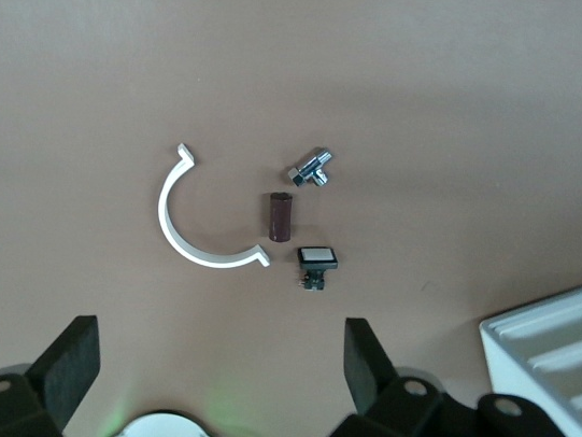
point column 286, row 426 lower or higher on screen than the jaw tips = lower
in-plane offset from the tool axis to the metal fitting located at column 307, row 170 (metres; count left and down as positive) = -0.085, -0.046
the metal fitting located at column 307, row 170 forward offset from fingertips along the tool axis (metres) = 0.373
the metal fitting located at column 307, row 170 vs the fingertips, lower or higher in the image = higher
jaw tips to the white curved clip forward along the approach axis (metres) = 0.396
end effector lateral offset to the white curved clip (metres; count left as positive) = 0.048
